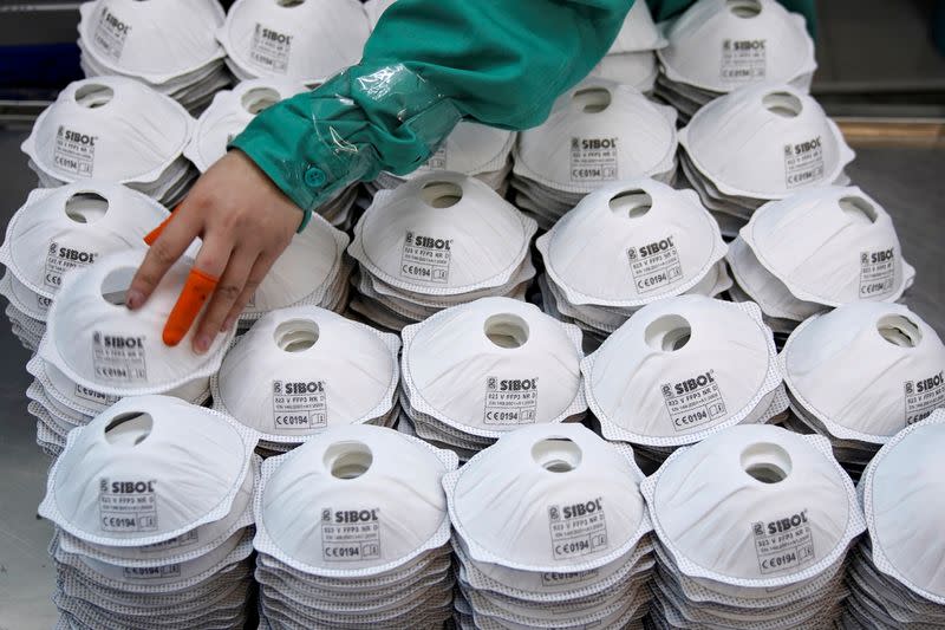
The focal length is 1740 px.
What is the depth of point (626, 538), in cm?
109.7
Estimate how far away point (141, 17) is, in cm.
141.1
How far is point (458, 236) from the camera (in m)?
1.260
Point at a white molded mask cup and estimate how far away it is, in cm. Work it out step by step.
Pixel: (755, 508)
Edges: (646, 501), (861, 513)
Apparent size = sqrt((861 - 646)**2 + (513 - 501)**2) = 215 px
Physical size ~ 13.5 cm
Depth = focal length * physical size / apparent size = 1740 * 13.5 / 215 = 109.3 cm
